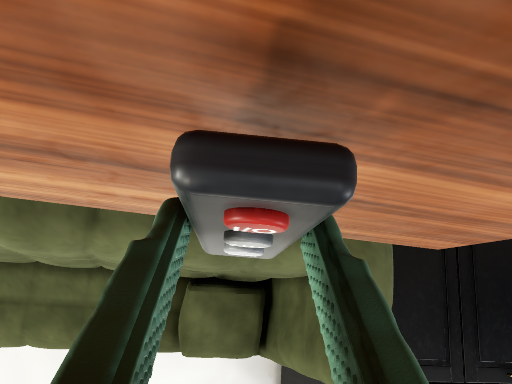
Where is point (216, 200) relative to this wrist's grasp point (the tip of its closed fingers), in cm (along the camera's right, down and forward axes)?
(-0.6, -1.0, -6.8)

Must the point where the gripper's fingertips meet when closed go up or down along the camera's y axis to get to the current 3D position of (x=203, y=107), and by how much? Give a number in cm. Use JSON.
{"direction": "up", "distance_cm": 5.1}

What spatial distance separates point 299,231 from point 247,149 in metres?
0.05

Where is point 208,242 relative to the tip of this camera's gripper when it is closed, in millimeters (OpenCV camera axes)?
(-18, 10, 17)

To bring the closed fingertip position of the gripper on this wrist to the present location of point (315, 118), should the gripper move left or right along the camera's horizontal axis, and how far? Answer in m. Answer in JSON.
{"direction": "right", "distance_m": 0.031}

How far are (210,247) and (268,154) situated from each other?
0.12 metres

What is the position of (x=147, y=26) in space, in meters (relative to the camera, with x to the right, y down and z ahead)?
(-0.035, -0.054, 0.135)

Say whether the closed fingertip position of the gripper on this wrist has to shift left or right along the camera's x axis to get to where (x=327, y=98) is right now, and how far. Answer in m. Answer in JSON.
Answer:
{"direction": "right", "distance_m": 0.033}

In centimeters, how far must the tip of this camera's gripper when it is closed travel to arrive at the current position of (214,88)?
5.7

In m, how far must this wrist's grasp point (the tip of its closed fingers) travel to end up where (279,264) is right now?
0.90

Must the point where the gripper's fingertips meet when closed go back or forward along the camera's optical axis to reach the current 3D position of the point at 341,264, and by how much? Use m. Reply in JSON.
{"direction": "back", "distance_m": 0.042}

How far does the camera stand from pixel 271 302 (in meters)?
1.50

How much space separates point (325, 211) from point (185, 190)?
0.114ft

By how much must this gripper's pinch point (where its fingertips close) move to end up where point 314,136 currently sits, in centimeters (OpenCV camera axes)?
(3.3, -4.1, 4.4)

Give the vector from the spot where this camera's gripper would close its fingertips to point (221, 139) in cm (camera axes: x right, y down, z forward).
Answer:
(-0.5, -2.5, -7.3)

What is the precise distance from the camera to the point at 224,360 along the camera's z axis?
1.80 m

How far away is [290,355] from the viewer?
1.26 metres

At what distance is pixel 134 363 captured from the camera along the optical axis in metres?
0.08

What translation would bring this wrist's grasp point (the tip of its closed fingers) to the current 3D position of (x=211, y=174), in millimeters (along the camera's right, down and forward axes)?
(-7, -16, -75)

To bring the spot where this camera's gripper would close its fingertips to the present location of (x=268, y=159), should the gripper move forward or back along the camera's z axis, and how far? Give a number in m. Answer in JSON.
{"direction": "back", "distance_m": 0.074}
